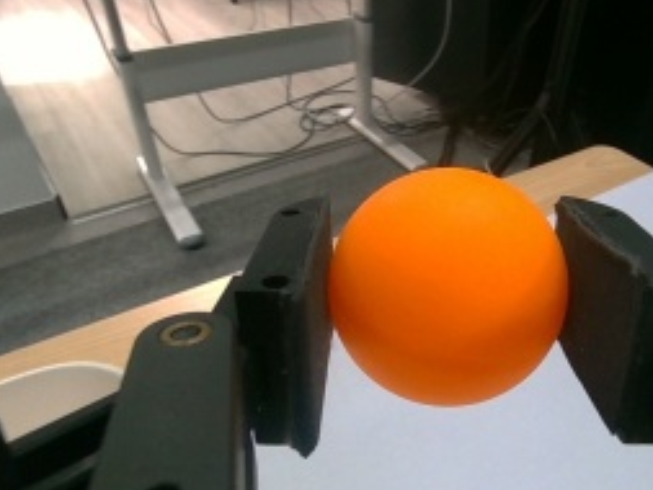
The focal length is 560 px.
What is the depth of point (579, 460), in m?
0.347
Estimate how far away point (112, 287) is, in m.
1.421
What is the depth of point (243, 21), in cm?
302.5
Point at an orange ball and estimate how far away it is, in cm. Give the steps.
Location: (447, 277)
Endpoints: (447, 168), (447, 403)
Size in the image = 403 − 168 = 235 px
Physical size ≈ 4.5 cm
Distance = focal length × physical size ÷ size in the image = 560 × 4.5 ÷ 235 = 10.7 cm
